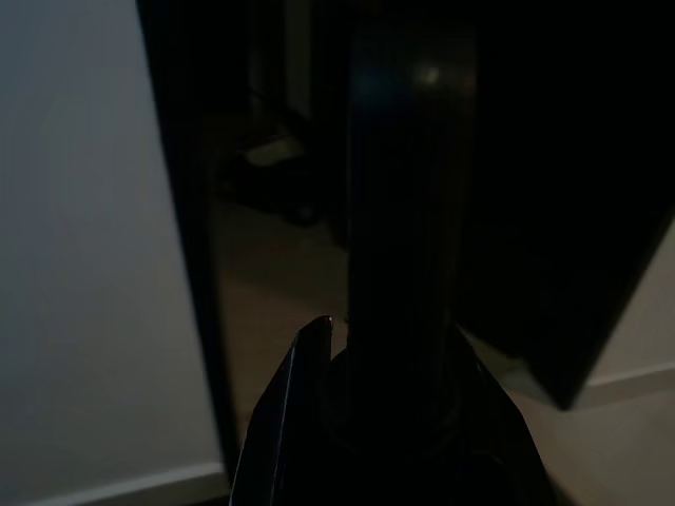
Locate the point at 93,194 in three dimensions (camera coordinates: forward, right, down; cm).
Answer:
(50.0, -28.6, -6.2)

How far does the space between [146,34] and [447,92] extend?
1.452 feet

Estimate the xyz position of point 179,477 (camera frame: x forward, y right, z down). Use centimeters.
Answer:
(77.3, -28.6, 41.6)

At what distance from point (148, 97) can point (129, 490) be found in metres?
0.679

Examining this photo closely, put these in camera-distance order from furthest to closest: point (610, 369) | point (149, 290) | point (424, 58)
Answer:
point (610, 369)
point (149, 290)
point (424, 58)

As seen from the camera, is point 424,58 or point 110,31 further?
point 110,31

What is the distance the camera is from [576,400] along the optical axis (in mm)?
887

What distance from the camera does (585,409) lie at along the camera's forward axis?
897 mm

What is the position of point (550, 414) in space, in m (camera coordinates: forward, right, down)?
(0.892, 0.444, 0.350)

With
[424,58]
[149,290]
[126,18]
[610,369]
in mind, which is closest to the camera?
[424,58]

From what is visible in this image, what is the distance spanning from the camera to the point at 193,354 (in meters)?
0.639

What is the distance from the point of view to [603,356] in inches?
33.81

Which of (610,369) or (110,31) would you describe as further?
(610,369)

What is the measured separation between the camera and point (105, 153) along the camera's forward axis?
47.9 centimetres

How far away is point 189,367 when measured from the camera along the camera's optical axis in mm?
651

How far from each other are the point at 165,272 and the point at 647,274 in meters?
0.845

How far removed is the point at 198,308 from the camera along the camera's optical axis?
596 mm

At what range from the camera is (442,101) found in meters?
0.053

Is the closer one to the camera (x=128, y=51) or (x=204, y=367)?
(x=128, y=51)

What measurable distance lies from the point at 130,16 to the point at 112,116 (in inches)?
4.09

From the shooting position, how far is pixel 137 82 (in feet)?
1.457

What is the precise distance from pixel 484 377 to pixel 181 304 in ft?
1.857

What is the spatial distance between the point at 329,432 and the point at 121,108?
487 millimetres
